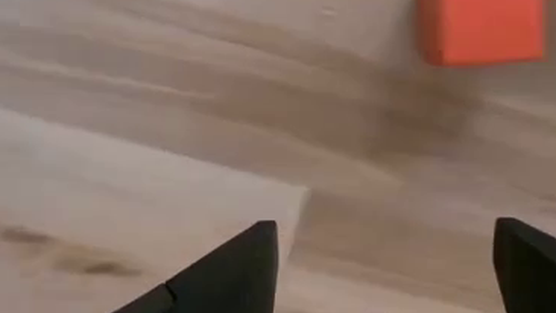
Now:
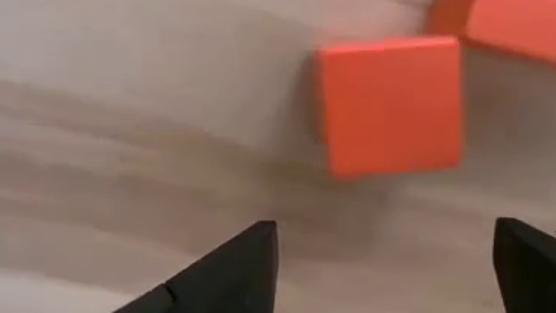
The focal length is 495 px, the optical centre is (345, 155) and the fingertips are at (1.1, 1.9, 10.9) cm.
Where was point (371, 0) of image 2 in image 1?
out of view
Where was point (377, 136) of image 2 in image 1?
[479, 32]
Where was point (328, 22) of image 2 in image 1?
out of view
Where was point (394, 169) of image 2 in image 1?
[489, 62]
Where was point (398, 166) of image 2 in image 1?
[493, 59]
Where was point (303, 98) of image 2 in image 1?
[412, 19]
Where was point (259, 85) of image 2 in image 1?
[378, 9]
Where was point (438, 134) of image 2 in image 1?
[524, 36]
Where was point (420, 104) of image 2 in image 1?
[512, 9]
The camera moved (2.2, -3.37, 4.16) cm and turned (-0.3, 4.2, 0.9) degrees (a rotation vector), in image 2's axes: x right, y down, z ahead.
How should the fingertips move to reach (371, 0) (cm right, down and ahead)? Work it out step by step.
Match in image 1: out of view, so can't triangulate
Depth by eye ≈ 13.2 cm
Right of the camera = (x - centre x) * depth / focal length = (371 - 345) * 13.2 / 495 = 0.7 cm
Down from the camera = (y - centre y) * depth / focal length = (0 - 155) * 13.2 / 495 = -4.1 cm
From the fingertips = (right, down, depth) - fingertips = (0.7, -4.1, 13.2) - (1.1, 1.9, 10.9) = (-0.4, -6.0, 2.3) cm
Between the fingers? no
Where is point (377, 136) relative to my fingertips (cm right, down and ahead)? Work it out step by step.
Match in image 1: (479, 32)
Lens distortion: small
With the camera's turn undone = (479, 32) rotated by (0.3, -4.2, -0.9) degrees = (439, 30)
Shift in y = 30 - 136 = -106 px
Pixels from centre = 30 - 155 = -125 px
Depth = (focal length * move down - pixels from centre * move ahead) / shift = (495 * (-3.37) - (-125) * 4.16) / (-106) = (-1668.15 - (-520)) / (-106) = -1148.15 / (-106) = 10.8 cm
Right of the camera = (x - centre x) * depth / focal length = (377 - 345) * 10.8 / 495 = 0.7 cm
Down from the camera = (y - centre y) * depth / focal length = (136 - 155) * 10.8 / 495 = -0.4 cm
From the fingertips = (right, down, depth) - fingertips = (0.7, -0.4, 10.8) - (1.1, 1.9, 10.9) = (-0.4, -2.3, -0.1) cm
Between the fingers? no
